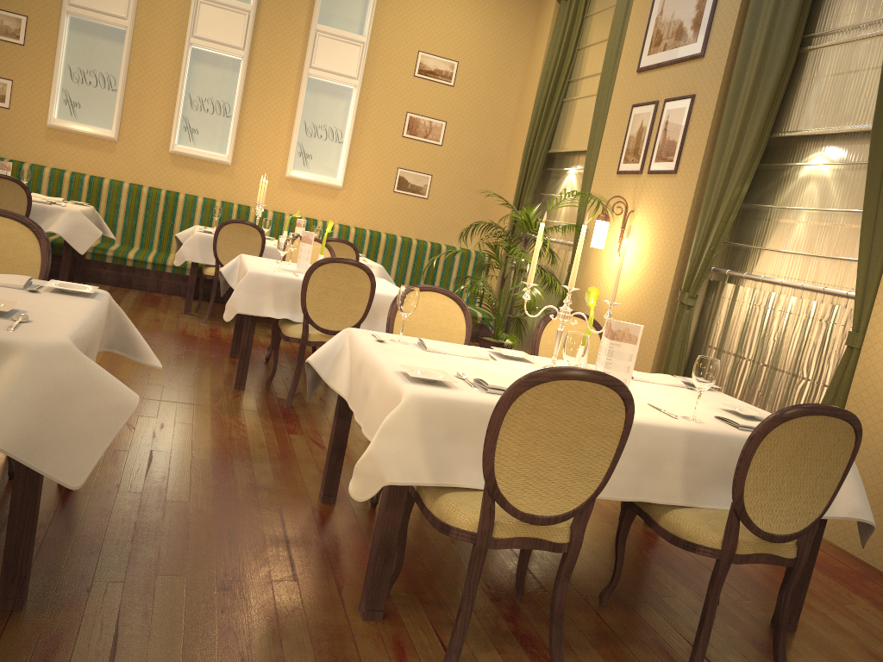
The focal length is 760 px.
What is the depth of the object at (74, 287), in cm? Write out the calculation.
Edges: (43, 282), (96, 291)
Physical size: about 19.3 cm
Size in the image = sqrt((96 - 43)^2 + (291 - 282)^2) = 54 px
Depth = focal length * physical size / size in the image = 760 * 19.3 / 54 = 271.6 cm
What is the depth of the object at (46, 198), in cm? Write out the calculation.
Edges: (31, 197), (64, 198)
Physical size: about 30.6 cm
Size in the image = sqrt((64 - 31)^2 + (198 - 197)^2) = 33 px
Depth = focal length * physical size / size in the image = 760 * 30.6 / 33 = 704.7 cm
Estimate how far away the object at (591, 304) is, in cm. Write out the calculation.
Edges: (593, 286), (583, 365)
Physical size: about 32.1 cm
Size in the image = sqrt((593 - 583)^2 + (365 - 286)^2) = 80 px
Depth = focal length * physical size / size in the image = 760 * 32.1 / 80 = 304.9 cm
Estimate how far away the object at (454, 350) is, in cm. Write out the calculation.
Edges: (418, 343), (490, 355)
Physical size: about 29.4 cm
Size in the image = sqrt((490 - 418)^2 + (355 - 343)^2) = 73 px
Depth = focal length * physical size / size in the image = 760 * 29.4 / 73 = 306.1 cm
